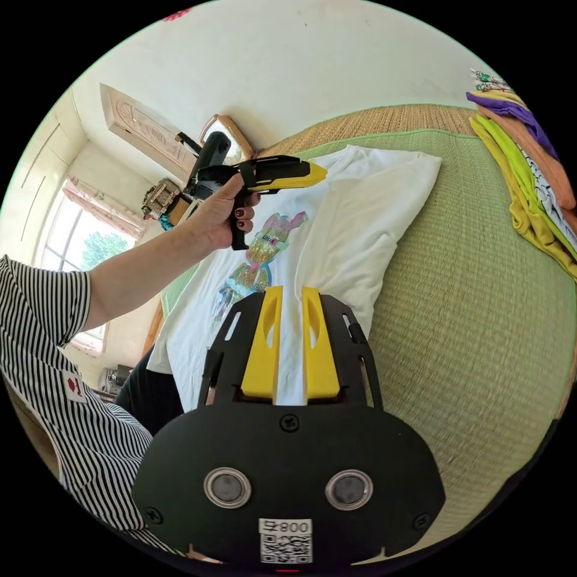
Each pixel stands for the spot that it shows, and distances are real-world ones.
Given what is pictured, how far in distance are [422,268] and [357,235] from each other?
0.255 feet

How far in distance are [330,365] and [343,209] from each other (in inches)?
8.11

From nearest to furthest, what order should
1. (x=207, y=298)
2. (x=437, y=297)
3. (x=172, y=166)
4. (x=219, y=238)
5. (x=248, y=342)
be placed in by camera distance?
(x=248, y=342) < (x=437, y=297) < (x=219, y=238) < (x=207, y=298) < (x=172, y=166)

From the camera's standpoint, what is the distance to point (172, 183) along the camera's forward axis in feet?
5.427

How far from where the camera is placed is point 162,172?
1.498 meters

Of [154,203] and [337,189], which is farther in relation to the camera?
[154,203]

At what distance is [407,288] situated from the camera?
0.433ft

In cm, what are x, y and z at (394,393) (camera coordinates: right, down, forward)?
(8.5, 8.2, 10.6)

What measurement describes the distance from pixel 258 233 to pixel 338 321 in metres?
0.294

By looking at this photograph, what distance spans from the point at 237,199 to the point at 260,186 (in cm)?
3.9

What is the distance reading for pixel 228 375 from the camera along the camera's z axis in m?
0.062

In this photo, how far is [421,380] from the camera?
9.7 centimetres

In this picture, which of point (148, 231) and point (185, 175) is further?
point (148, 231)

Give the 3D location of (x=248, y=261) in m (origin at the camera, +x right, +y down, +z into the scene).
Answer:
(-0.078, -0.057, 0.309)

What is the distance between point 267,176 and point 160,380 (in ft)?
1.878

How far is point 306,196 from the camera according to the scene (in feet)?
0.932

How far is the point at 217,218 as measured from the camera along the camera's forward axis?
18.3cm

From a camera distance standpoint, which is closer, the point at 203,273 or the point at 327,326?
the point at 327,326

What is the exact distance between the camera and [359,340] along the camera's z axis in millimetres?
78

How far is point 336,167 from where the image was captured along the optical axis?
266 millimetres

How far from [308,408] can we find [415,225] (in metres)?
0.198

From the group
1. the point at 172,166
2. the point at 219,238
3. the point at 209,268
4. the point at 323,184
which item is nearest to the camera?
the point at 219,238

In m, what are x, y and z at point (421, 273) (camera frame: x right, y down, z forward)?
(0.123, -0.017, 0.128)
